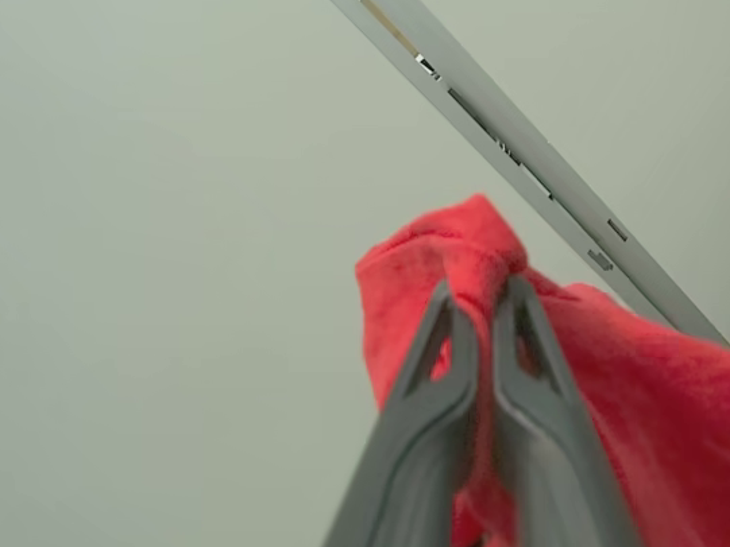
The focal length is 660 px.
Operator: Need to know how much deeper the spot at pixel (479, 163) is than the spot at pixel (352, 377). Answer in a sentence.
Robot: The spot at pixel (479, 163) is more remote from the camera than the spot at pixel (352, 377) by 114 mm.
Operator: Estimate the distance that separates the spot at pixel (401, 51) and the spot at pixel (455, 159). Reply in plain English.
Robot: Straight-line distance, the spot at pixel (401, 51) to the spot at pixel (455, 159): 128 mm.
Operator: Is the spot at pixel (114, 251) at a shallower depth than the spot at pixel (633, 267)? Answer yes or no.
Robot: Yes.
